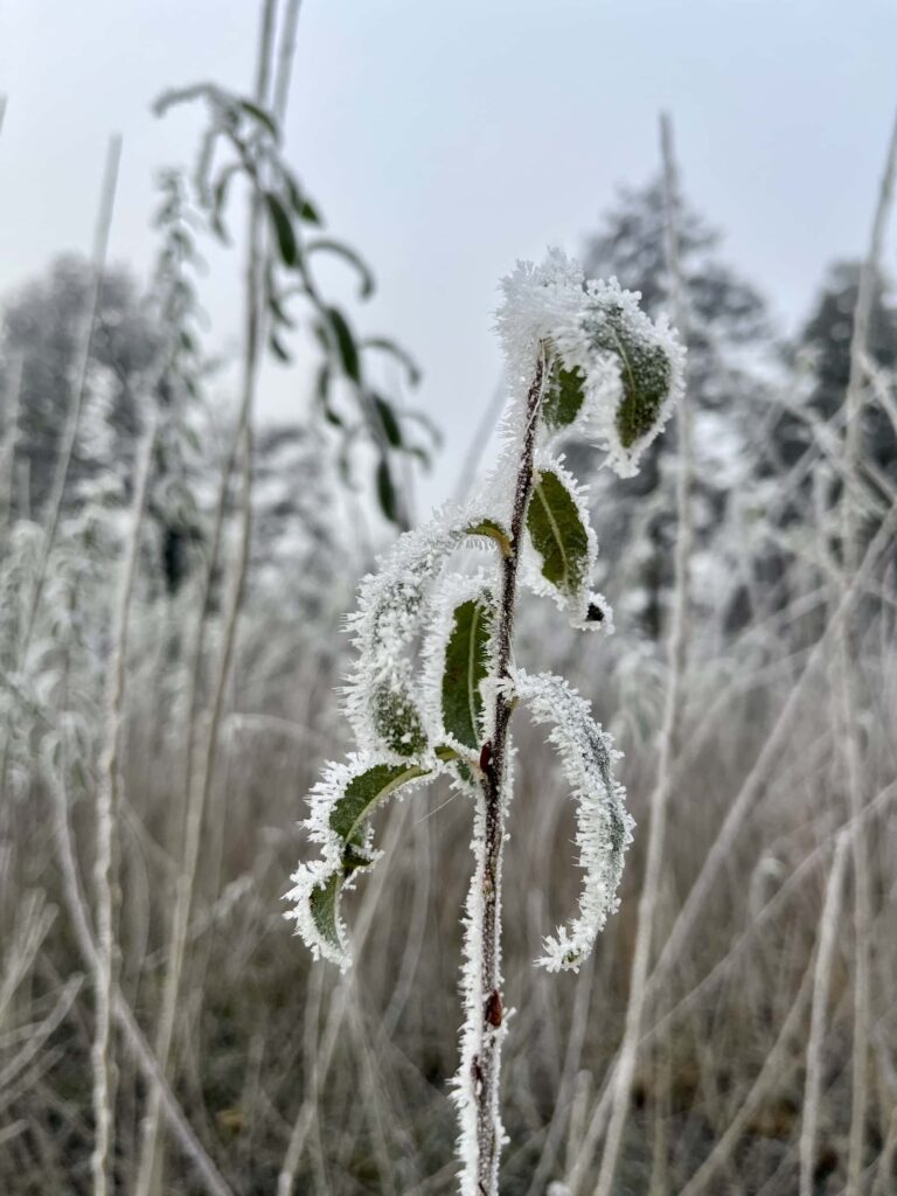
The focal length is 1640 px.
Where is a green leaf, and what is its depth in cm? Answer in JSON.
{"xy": [354, 839], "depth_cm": 22.3}
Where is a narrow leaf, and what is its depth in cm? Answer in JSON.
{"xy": [466, 670], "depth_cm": 23.3}
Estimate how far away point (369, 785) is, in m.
0.223
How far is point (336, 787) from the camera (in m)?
0.223
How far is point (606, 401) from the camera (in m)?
0.205
